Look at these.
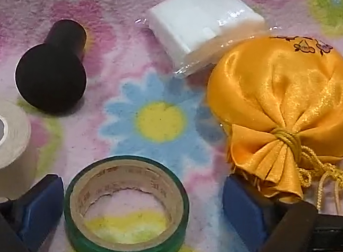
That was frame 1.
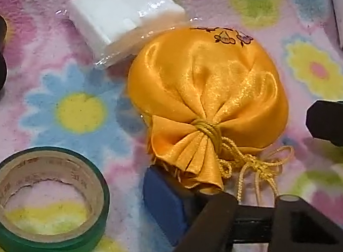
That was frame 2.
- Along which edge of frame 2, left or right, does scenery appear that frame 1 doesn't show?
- right
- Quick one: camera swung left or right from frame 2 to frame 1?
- left
